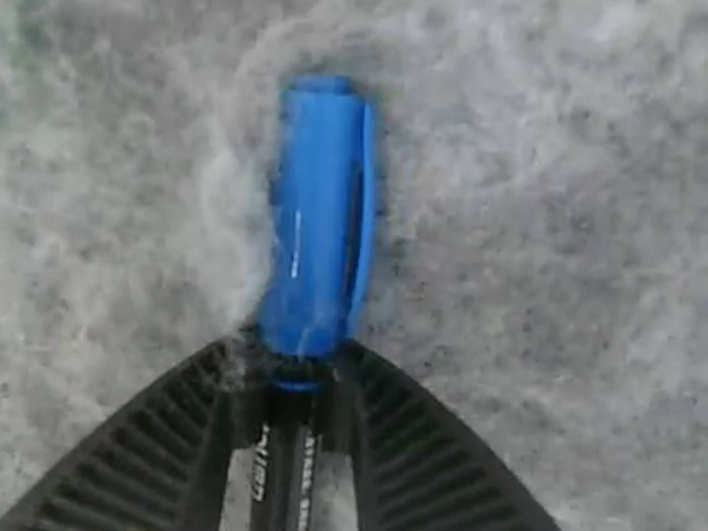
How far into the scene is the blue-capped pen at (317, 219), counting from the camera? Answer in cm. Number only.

11.5

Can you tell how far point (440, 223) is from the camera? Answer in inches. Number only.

4.6

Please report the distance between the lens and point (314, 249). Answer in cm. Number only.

11.7

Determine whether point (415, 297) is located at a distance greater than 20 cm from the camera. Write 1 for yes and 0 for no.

0

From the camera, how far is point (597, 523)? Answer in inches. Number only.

5.0

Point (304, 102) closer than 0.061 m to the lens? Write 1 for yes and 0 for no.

0

